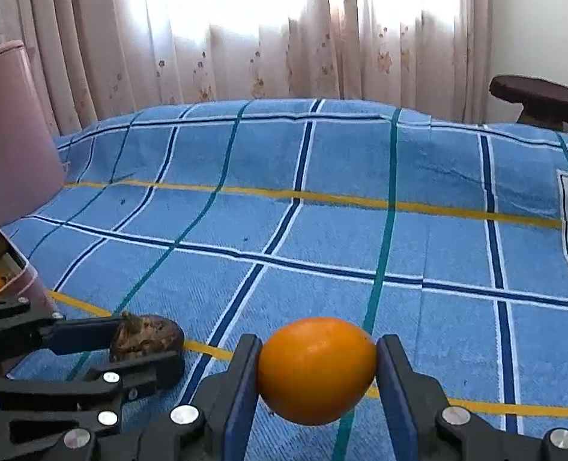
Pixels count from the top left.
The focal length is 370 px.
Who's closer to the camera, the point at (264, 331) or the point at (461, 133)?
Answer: Looks like the point at (264, 331).
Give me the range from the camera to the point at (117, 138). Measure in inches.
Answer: Somewhere near 16.4 in.
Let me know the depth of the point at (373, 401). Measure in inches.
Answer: Looks like 5.9 in.
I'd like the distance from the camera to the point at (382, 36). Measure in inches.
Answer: About 56.5 in from the camera.
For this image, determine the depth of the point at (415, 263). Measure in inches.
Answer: It's about 8.8 in away.
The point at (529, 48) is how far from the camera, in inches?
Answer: Somewhere near 66.9 in.
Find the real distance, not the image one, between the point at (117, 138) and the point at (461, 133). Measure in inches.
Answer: I get 15.1 in.
